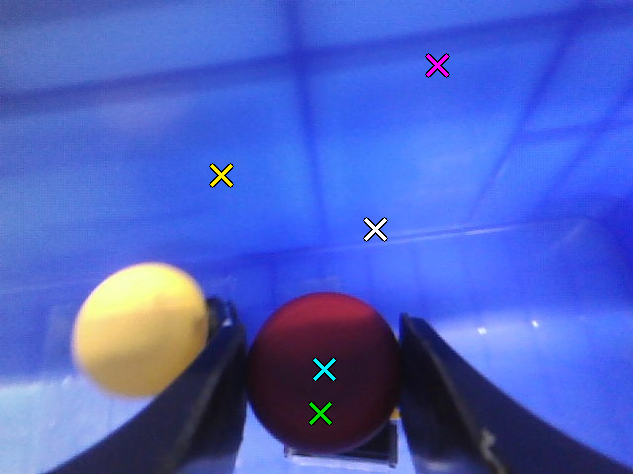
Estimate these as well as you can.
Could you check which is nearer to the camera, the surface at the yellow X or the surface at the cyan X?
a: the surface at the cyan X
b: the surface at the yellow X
a
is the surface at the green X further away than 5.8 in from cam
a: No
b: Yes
a
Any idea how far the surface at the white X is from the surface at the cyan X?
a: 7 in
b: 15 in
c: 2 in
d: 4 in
d
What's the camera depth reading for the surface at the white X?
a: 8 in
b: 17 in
a
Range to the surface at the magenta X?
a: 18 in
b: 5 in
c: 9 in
b
